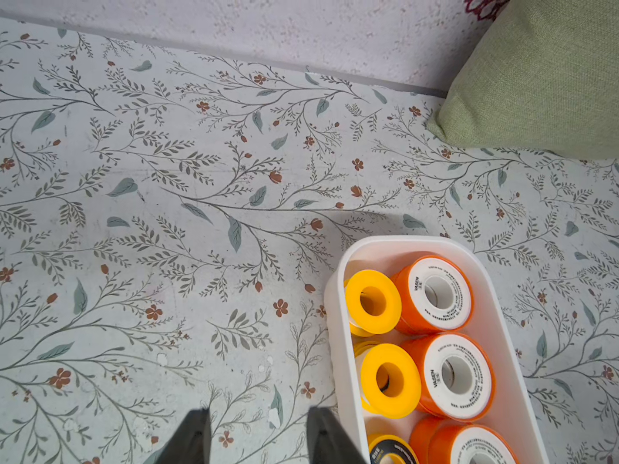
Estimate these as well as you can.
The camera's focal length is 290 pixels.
(1) How far from the camera would you say the storage box at pixel (335, 298) is?
A: 26.6 cm
B: 13.1 cm
Solution: A: 26.6 cm
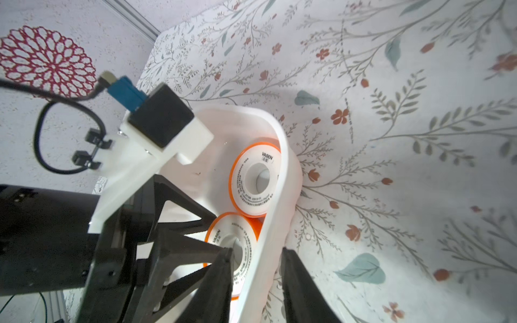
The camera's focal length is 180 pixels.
(2) How far from the camera would you say the storage box at pixel (285, 167) is?
A: 13.1 cm
B: 108.1 cm
C: 53.5 cm
D: 26.5 cm
Solution: A: 13.1 cm
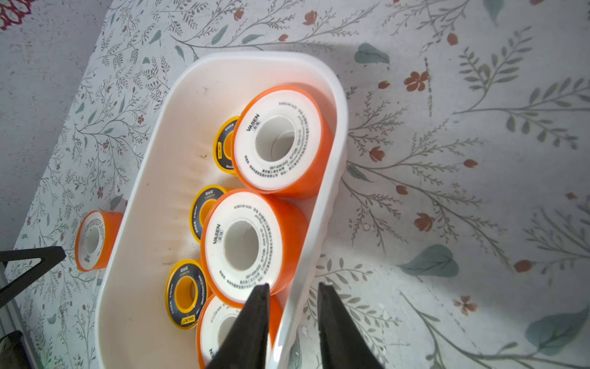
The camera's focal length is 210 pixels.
(3) How far from the camera would you say the orange roll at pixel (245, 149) is?
A: 27.6 cm
B: 15.3 cm
C: 50.0 cm
D: 90.3 cm
Solution: B: 15.3 cm
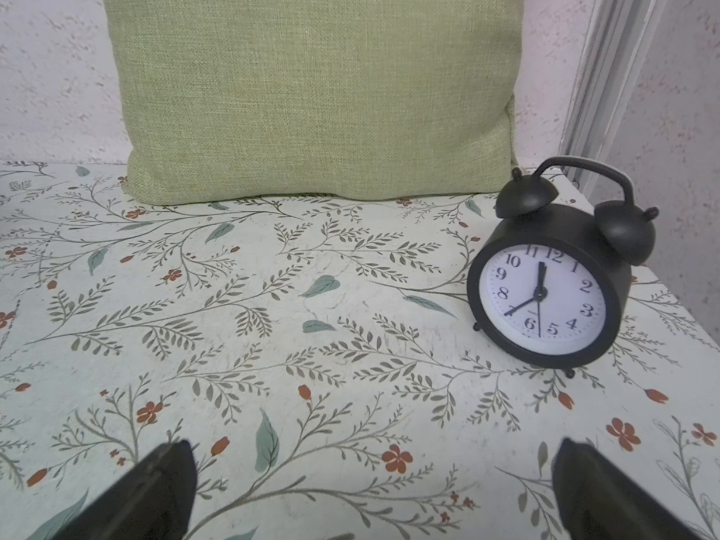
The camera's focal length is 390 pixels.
(4) How far from the camera would you say the black alarm clock at pixel (546, 289) is?
A: 6.1 cm
B: 22.9 cm
C: 11.8 cm
Solution: B: 22.9 cm
